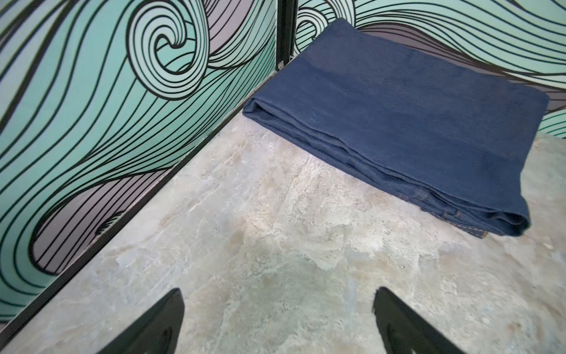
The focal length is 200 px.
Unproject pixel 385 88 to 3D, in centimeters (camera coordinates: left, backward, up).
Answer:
(-16.1, -30.0, 13.2)

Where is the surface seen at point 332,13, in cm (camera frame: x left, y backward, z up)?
(-10.0, -36.9, 29.4)

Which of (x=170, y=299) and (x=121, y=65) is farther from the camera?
(x=121, y=65)

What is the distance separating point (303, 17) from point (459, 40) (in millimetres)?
269

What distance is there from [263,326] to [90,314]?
13.6cm

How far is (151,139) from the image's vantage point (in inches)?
9.91

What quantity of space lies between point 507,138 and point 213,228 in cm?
36.1

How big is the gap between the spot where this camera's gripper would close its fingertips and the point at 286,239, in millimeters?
103

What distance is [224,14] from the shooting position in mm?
277

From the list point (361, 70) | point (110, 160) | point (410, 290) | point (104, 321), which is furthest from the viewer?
point (361, 70)

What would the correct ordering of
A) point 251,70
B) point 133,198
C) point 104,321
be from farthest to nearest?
point 251,70, point 133,198, point 104,321

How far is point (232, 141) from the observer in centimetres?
26.8

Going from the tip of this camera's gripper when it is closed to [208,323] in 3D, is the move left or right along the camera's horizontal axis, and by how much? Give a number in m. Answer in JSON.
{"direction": "left", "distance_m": 0.055}

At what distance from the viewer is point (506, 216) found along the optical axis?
0.603ft

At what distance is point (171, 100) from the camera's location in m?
0.255

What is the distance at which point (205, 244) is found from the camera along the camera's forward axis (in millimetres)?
191

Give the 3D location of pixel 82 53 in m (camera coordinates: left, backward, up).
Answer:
(0.164, -0.166, 0.101)

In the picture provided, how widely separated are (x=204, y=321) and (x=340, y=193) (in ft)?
0.576

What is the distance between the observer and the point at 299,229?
0.204 metres

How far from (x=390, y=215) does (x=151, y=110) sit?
30.0 centimetres

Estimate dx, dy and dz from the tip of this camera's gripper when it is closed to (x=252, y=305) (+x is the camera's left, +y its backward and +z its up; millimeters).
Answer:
(21, -71, -45)

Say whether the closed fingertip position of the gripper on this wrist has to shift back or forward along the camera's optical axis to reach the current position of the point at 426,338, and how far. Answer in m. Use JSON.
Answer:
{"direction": "back", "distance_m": 0.031}

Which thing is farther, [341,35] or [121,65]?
[341,35]

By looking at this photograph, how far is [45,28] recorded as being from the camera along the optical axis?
0.144 m

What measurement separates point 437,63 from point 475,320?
0.289 metres

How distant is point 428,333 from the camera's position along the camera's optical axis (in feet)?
0.213
